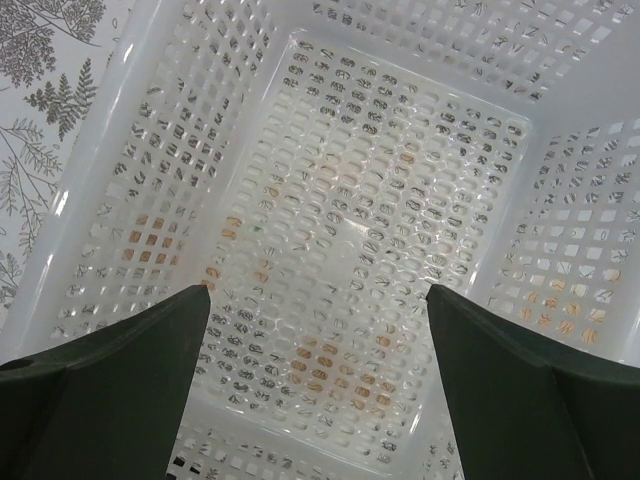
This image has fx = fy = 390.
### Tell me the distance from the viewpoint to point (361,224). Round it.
Roughly 27 cm

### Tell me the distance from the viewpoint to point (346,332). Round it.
Roughly 27 cm

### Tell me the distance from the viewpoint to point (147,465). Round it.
Roughly 10 cm

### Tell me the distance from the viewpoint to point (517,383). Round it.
Roughly 8 cm

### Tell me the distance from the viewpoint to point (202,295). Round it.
Roughly 14 cm

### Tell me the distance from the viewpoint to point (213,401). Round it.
Roughly 28 cm

